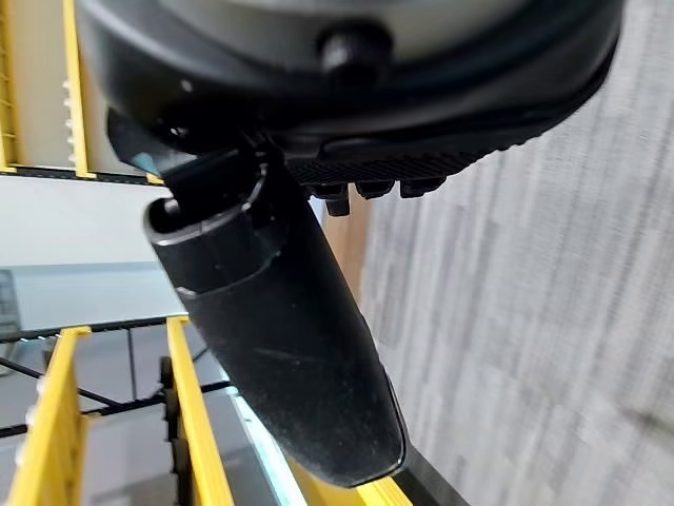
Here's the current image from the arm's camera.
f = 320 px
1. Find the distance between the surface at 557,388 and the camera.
about 65.7 cm
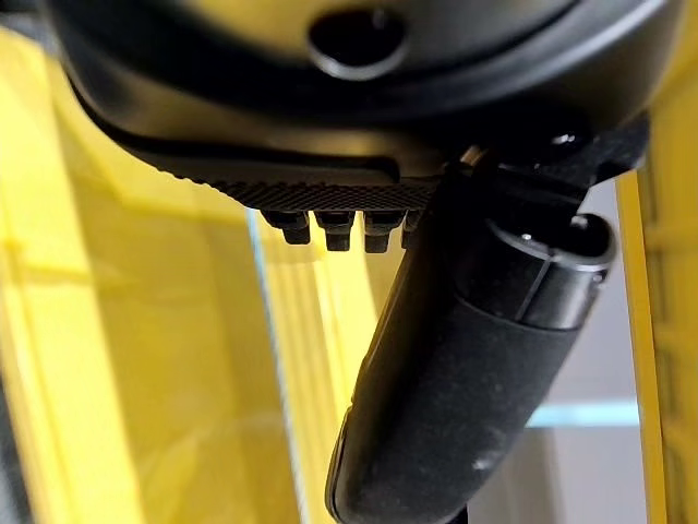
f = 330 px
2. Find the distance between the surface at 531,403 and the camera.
about 7.8 cm
